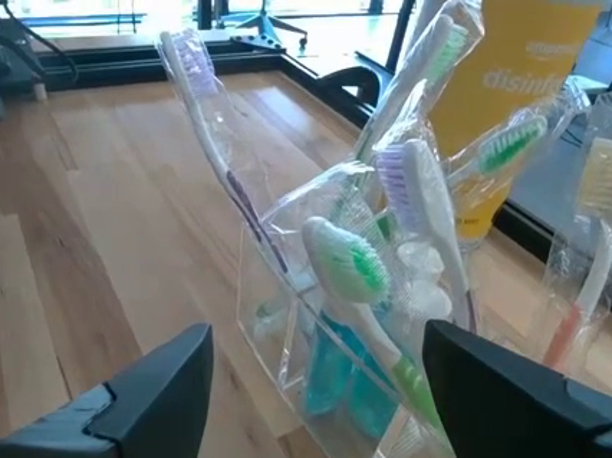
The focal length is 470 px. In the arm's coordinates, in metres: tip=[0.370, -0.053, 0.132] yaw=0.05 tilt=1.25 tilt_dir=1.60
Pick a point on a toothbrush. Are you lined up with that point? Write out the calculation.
Toothbrush: pixel (188, 59)
Going straight down, the gripper lands: below the image
Error right in the image ≈ -0.051 m
Error up in the image ≈ 0.128 m
Image right, in the arm's axes = (cos(yaw), sin(yaw)) = (cos(0.05), sin(0.05)) = (0.999, 0.050)
Image up, in the arm's axes = (-sin(yaw), cos(yaw)) = (-0.050, 0.999)
Move = error right × image right + error up × image up = -0.051 × (0.999, 0.050) + 0.128 × (-0.050, 0.999) = (-0.057, 0.125) m
Goal = tip + move = (0.370, -0.053) + (-0.057, 0.125) = (0.313, 0.072) m
Length of the move = √((-0.057)² + 0.125²) = 0.137 m
Lined up (within 0.02 m)? 0.137 ≥ 0.02, so no
